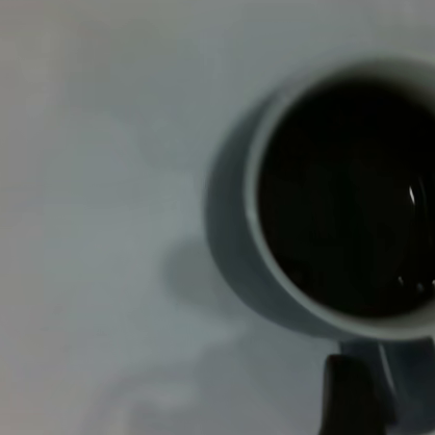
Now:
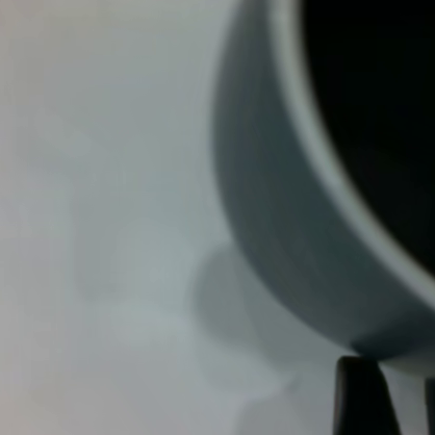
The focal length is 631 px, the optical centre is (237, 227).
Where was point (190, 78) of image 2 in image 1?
[190, 66]
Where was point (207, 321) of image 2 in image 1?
[206, 219]
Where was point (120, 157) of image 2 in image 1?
[147, 117]
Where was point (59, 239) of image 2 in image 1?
[111, 170]
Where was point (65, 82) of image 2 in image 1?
[110, 70]
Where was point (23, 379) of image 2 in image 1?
[93, 257]
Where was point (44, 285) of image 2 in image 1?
[103, 199]
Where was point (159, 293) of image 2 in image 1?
[176, 203]
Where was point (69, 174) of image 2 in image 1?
[115, 128]
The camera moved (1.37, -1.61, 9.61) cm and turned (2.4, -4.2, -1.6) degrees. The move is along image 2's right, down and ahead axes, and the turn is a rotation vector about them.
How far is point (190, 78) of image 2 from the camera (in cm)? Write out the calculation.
Match in image 1: (190, 66)
Lens distortion: small
With the camera's turn undone = (190, 66) rotated by (-2.4, 4.2, 1.6) degrees = (241, 94)
Disparity in x = 241 - 190 = 51 px
Pixels from centre = 241 - 237 = 4 px
Depth = (focal length × move right - pixels from centre × move ahead) / disparity = (631 × 1.37 - 4 × 9.61) / 51 = (864.47 - 38.44) / 51 = 826.03 / 51 = 16.2 cm
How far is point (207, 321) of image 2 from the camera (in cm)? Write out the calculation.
Match in image 1: (206, 219)
Lens distortion: small
With the camera's turn undone = (206, 219) rotated by (-2.4, 4.2, 1.6) degrees = (252, 245)
Disparity in y = 245 - 321 = -76 px
Pixels from centre = 245 - 227 = 18 px
Depth = (focal length × move down - pixels from centre × move ahead) / disparity = (631 × (-1.61) - 18 × 9.61) / (-76) = (-1015.91 - 172.98) / (-76) = -1188.89 / (-76) = 15.6 cm
